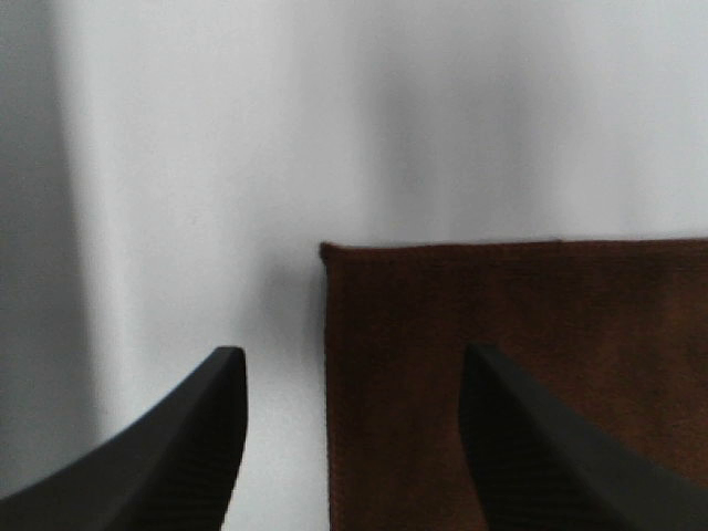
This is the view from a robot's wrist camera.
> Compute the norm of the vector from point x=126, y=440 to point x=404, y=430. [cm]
11.0 cm
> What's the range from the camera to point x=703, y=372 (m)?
0.171 m
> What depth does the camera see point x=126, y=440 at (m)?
0.080 m
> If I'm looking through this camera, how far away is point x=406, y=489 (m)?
0.173 m
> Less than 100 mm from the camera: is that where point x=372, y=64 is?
No
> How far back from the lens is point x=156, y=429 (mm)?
83 mm
